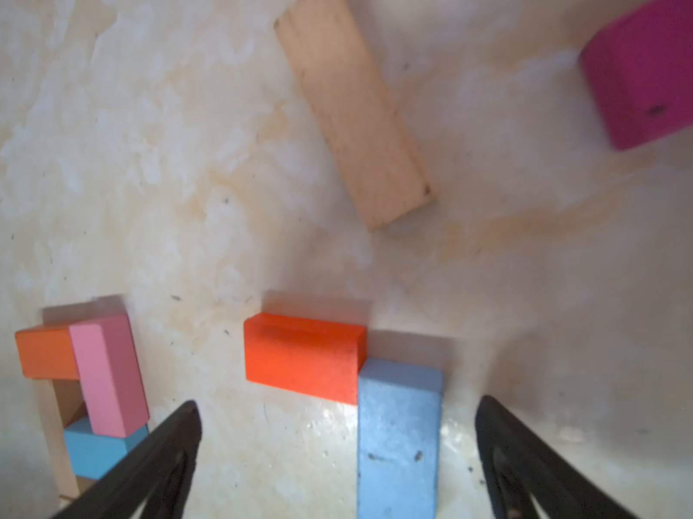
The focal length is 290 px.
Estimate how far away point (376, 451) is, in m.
0.105
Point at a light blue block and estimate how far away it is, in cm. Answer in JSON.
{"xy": [400, 390], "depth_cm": 9.9}
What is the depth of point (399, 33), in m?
0.100
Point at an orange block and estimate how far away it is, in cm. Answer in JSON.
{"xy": [305, 355], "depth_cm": 11.3}
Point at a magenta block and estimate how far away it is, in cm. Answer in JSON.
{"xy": [103, 341], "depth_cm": 15.4}
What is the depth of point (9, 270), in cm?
20.6
